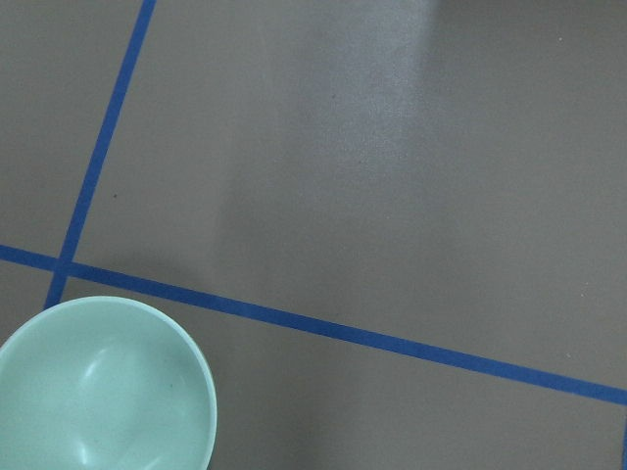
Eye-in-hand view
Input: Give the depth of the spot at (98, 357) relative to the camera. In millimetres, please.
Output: 302 millimetres
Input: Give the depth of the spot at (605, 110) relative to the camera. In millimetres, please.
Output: 336 millimetres
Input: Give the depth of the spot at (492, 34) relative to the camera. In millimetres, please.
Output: 345 millimetres
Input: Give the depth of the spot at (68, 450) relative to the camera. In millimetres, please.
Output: 289 millimetres
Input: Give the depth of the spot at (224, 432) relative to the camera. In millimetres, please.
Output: 303 millimetres
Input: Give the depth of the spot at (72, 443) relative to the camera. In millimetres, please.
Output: 291 millimetres
